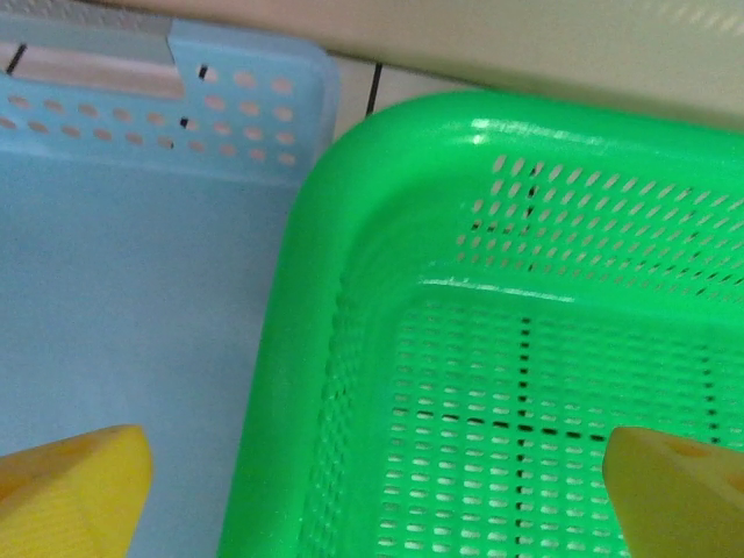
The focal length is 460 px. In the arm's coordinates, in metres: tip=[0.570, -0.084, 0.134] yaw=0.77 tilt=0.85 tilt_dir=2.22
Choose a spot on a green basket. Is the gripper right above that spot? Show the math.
Green basket: at (509, 273)
Spot straight below the gripper: (343, 456)
Gap right in the picture ~ 0.081 m
Gap up in the picture ~ 0.085 m
Picture right, in the arm's axes = (cos(yaw), sin(yaw)) = (cos(0.77), sin(0.77)) = (0.718, 0.696)
Picture up, in the arm's axes = (-sin(yaw), cos(yaw)) = (-0.696, 0.718)
Move = gap right * picture right + gap up * picture up = 0.081 * (0.718, 0.696) + 0.085 * (-0.696, 0.718) = (-0.001, 0.117) m
Goal = tip + move = (0.570, -0.084) + (-0.001, 0.117) = (0.569, 0.033) m
Distance to move = sqrt((-0.001)**2 + 0.117**2) = 0.117 m
Lined up (within 0.02 m)? 0.117 >= 0.02, so no
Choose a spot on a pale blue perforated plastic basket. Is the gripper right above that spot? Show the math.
Pale blue perforated plastic basket: at (145, 204)
Spot straight below the gripper: (343, 456)
Gap right in the picture ~ -0.099 m
Gap up in the picture ~ 0.117 m
Picture right, in the arm's axes = (cos(yaw), sin(yaw)) = (cos(0.77), sin(0.77)) = (0.718, 0.696)
Picture up, in the arm's axes = (-sin(yaw), cos(yaw)) = (-0.696, 0.718)
Move = gap right * picture right + gap up * picture up = -0.099 * (0.718, 0.696) + 0.117 * (-0.696, 0.718) = (-0.153, 0.015) m
Goal = tip + move = (0.570, -0.084) + (-0.153, 0.015) = (0.417, -0.069) m
Distance to move = sqrt((-0.153)**2 + 0.015**2) = 0.154 m
Lined up (within 0.02 m)? 0.154 >= 0.02, so no
